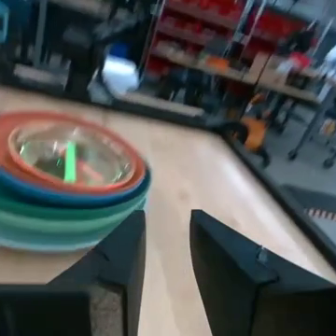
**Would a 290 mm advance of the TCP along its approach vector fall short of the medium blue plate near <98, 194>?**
No.

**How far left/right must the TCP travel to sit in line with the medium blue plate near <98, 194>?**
4.8 cm to the left.

